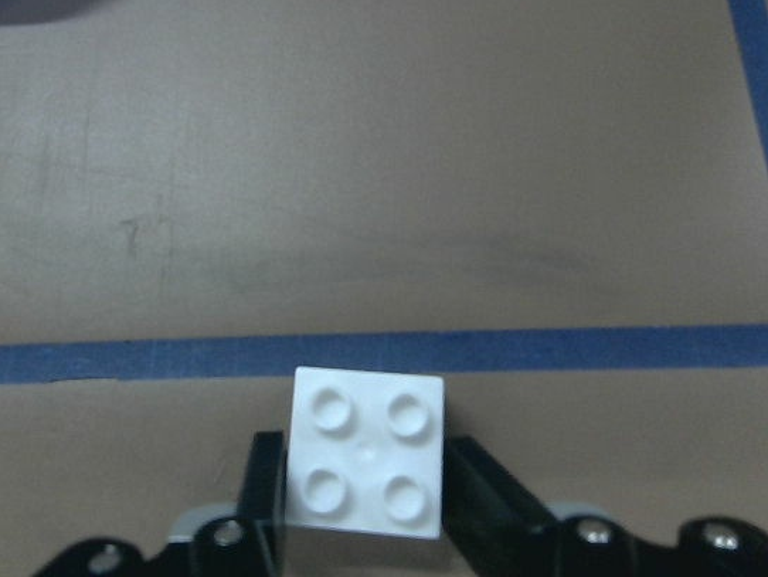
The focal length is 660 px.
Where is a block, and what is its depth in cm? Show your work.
Pixel: (364, 450)
Edges: (361, 530), (373, 373)
Apparent span = sqrt((373 - 361)**2 + (530 - 373)**2) = 157 px
Physical span ~ 3.1 cm
Distance = focal length * physical span / apparent span = 660 * 3.1 / 157 = 13.0 cm
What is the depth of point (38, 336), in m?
0.170
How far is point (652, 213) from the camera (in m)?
0.167
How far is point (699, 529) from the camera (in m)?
0.107
